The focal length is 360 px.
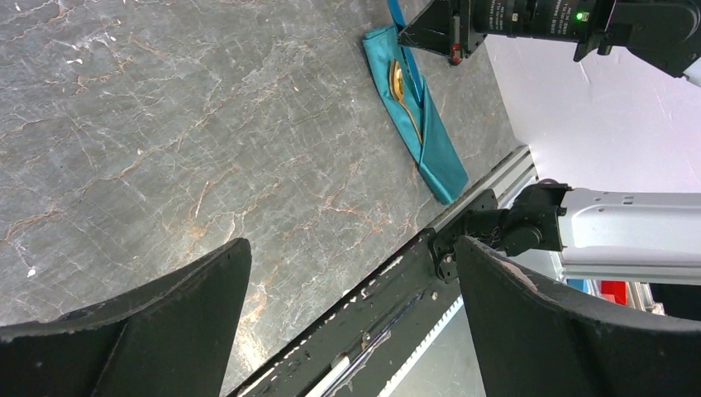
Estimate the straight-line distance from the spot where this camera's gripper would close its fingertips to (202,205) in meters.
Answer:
0.204

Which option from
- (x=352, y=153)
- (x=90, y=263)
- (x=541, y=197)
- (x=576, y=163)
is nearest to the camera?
(x=90, y=263)

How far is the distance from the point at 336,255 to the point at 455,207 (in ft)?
0.802

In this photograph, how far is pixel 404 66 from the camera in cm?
48.3

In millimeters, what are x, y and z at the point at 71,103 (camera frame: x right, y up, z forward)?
(-204, 69, 254)

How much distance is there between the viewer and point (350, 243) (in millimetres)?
407

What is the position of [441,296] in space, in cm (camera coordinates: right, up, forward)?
(11.8, -13.5, 49.7)

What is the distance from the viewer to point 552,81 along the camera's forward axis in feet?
2.180

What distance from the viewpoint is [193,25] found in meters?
0.317

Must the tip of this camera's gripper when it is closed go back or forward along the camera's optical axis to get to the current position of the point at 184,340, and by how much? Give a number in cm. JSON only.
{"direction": "back", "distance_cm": 5.8}

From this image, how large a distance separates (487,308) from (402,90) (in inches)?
16.01

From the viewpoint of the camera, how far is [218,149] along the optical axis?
1.051ft

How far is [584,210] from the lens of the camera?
416 millimetres

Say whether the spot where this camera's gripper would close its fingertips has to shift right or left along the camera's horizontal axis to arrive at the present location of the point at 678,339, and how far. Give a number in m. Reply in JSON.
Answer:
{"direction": "right", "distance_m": 0.044}

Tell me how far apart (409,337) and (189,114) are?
35.3 cm

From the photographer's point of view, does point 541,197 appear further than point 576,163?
No

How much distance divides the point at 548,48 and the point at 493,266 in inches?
26.90

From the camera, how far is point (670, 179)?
2.035 feet

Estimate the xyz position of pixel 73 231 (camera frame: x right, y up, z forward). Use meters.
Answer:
(-0.197, -0.022, 0.247)

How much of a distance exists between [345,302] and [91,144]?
0.903 feet

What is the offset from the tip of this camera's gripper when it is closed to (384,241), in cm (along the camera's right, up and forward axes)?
(3.7, -3.4, 29.4)

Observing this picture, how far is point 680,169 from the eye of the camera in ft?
1.984

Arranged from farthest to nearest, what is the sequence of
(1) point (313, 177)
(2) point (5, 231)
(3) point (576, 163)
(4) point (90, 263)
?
(3) point (576, 163) → (1) point (313, 177) → (4) point (90, 263) → (2) point (5, 231)

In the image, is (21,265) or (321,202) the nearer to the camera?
(21,265)

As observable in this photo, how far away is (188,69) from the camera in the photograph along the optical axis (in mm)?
310

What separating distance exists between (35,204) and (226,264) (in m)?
0.206

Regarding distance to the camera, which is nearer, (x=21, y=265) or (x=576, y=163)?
(x=21, y=265)
